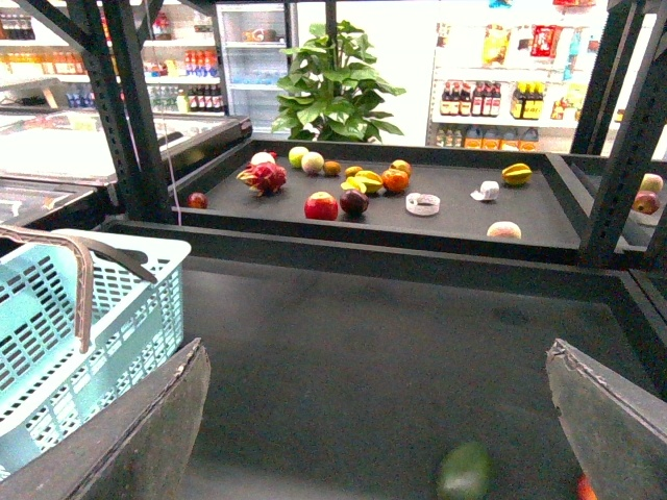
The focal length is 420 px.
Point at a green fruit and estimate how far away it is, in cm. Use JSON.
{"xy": [464, 476], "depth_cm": 47.6}
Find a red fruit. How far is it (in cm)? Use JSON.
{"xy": [265, 177], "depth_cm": 130.8}
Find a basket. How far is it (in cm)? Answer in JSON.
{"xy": [79, 379], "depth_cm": 44.6}
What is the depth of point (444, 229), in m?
1.108
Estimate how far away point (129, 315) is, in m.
0.522
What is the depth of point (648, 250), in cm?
82.9
